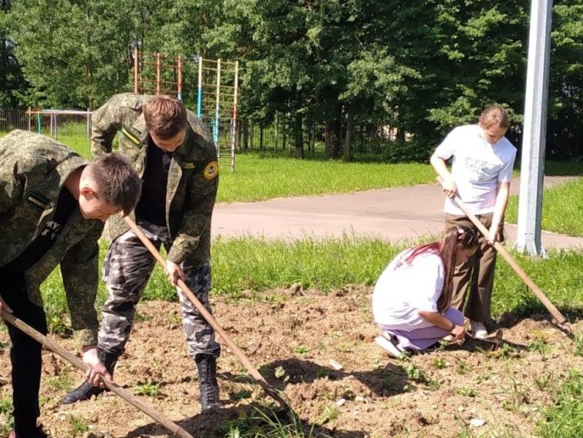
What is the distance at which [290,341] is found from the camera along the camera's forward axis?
5422 millimetres

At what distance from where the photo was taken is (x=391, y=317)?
5.24 m

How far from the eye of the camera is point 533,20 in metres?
8.44

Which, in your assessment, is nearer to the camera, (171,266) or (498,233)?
(171,266)

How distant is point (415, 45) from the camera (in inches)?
1150

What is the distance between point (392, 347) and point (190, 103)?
30.4 metres

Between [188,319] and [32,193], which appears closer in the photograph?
[32,193]

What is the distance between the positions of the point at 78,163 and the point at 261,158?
25.8 metres

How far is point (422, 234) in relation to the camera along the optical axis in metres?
10.4

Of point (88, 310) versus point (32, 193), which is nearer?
point (32, 193)

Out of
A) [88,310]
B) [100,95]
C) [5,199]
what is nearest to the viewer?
[5,199]

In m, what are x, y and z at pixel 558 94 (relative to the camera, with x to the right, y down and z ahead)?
(11.52, -5.37, 33.89)

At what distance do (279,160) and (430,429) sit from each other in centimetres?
2422

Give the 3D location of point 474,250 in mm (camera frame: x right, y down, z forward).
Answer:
(1328, 231, 5647)

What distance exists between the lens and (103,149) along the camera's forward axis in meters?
4.29

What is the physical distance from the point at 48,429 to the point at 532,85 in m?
6.46

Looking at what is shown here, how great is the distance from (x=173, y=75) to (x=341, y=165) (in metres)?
10.4

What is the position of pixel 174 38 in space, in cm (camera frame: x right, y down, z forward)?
(-457, -705, 3048)

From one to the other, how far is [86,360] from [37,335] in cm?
29

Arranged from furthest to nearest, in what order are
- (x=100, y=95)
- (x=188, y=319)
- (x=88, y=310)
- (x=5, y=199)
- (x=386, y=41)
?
(x=100, y=95)
(x=386, y=41)
(x=188, y=319)
(x=88, y=310)
(x=5, y=199)

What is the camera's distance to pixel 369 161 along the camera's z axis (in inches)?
1149

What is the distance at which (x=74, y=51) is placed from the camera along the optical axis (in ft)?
128

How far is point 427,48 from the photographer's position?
29.1 metres
